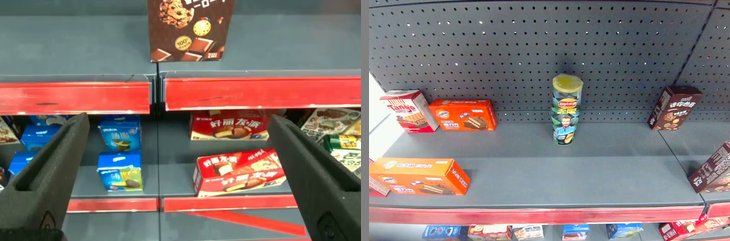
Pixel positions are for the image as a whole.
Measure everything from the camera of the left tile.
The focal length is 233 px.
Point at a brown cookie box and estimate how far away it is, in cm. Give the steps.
Position in the image: (191, 29)
Endpoints: (149, 31), (228, 31)
Size in pixels = 228 - 149 = 79 px
Physical size ~ 9.6 cm
Depth = focal length * physical size / size in pixels = 233 * 9.6 / 79 = 28.3 cm
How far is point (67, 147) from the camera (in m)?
0.097
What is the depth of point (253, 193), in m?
0.616
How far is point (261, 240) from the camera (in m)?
0.862
